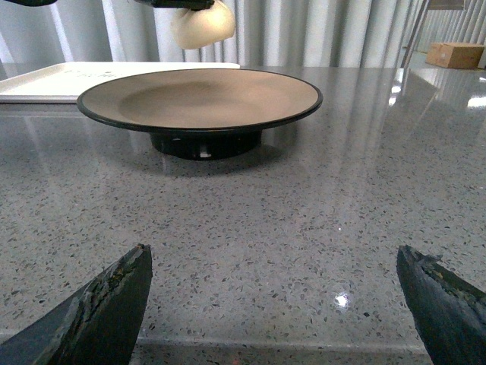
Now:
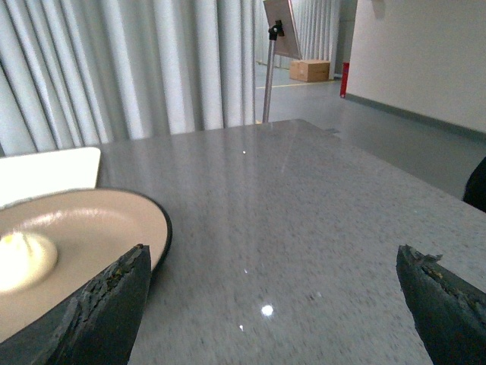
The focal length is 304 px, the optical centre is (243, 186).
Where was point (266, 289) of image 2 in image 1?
[411, 171]
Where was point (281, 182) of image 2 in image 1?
[427, 109]
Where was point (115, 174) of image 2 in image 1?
hidden
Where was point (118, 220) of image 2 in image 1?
[263, 93]
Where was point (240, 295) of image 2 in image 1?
[381, 169]
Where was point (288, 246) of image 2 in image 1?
[436, 150]
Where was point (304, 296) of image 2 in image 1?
[458, 184]
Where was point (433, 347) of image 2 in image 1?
on the gripper
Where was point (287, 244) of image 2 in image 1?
[435, 148]
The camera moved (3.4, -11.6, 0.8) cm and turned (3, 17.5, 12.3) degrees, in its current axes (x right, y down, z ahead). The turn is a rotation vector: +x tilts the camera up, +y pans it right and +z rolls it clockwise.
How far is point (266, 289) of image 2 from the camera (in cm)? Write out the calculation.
In image 1: (411, 171)
Lens distortion: small
Without the rotation = (411, 171) rotated by (-3, -17.5, -12.3) degrees = (300, 165)
Disparity in y = 165 − 289 = -124 px
Pixels from centre = 165 − 186 = -21 px
Depth = (focal length × move down − pixels from centre × move ahead) / disparity = (304 × (-11.6) − (-21) × 0.8) / (-124) = (-3526.4 − (-16.8)) / (-124) = -3509.6 / (-124) = 28.3 cm
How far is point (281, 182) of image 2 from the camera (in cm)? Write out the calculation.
In image 1: (427, 109)
Lens distortion: small
Without the rotation = (427, 109) rotated by (-3, -17.5, -12.3) degrees = (300, 110)
Disparity in y = 110 − 182 = -72 px
Pixels from centre = 110 − 186 = -76 px
Depth = (focal length × move down − pixels from centre × move ahead) / disparity = (304 × (-11.6) − (-76) × 0.8) / (-72) = (-3526.4 − (-60.8)) / (-72) = -3465.6 / (-72) = 48.1 cm
